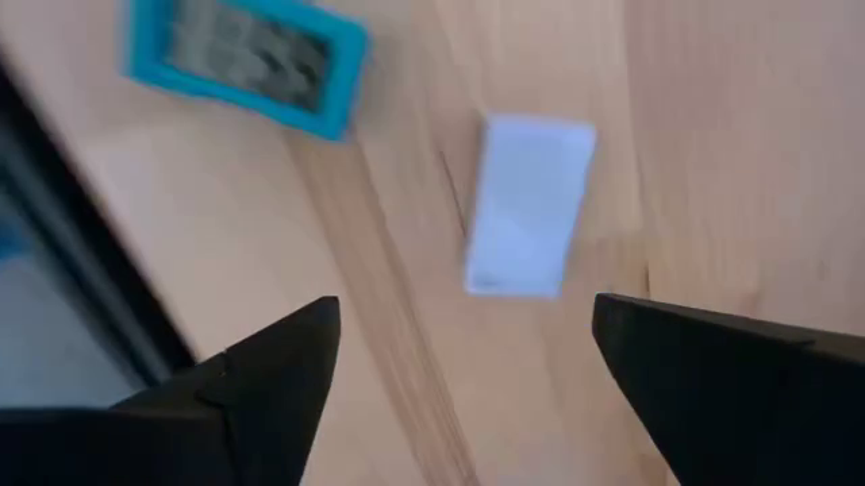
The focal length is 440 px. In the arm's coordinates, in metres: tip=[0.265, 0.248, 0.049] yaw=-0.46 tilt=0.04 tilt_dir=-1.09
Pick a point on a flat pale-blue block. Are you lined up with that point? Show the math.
Flat pale-blue block: at (531, 203)
Where the gripper would land: (454, 230)
Gap right in the image ≈ 0.024 m
Gap up in the image ≈ 0.015 m
Image right, in the arm's axes = (cos(yaw), sin(yaw)) = (cos(-0.46), sin(-0.46)) = (0.896, -0.444)
Image up, in the arm's axes = (-sin(yaw), cos(yaw)) = (0.444, 0.896)
Move = gap right * image right + gap up * image up = 0.024 * (0.896, -0.444) + 0.015 * (0.444, 0.896) = (0.028, 0.003) m
Goal = tip + move = (0.265, 0.248) + (0.028, 0.003) = (0.293, 0.251) m
Distance to move = sqrt(0.028^2 + 0.003^2) = 0.028 m
Lined up (within 0.02 m)? 0.028 >= 0.02, so no
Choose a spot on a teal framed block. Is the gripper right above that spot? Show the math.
Teal framed block: at (246, 61)
Where the gripper would land: (454, 230)
Gap right in the image ≈ -0.064 m
Gap up in the image ≈ 0.059 m
Image right, in the arm's axes = (cos(yaw), sin(yaw)) = (cos(-0.46), sin(-0.46)) = (0.896, -0.444)
Image up, in the arm's axes = (-sin(yaw), cos(yaw)) = (0.444, 0.896)
Move = gap right * image right + gap up * image up = -0.064 * (0.896, -0.444) + 0.059 * (0.444, 0.896) = (-0.031, 0.081) m
Goal = tip + move = (0.265, 0.248) + (-0.031, 0.081) = (0.234, 0.329) m
Distance to move = sqrt((-0.031)^2 + 0.081^2) = 0.087 m
Lined up (within 0.02 m)? 0.087 >= 0.02, so no
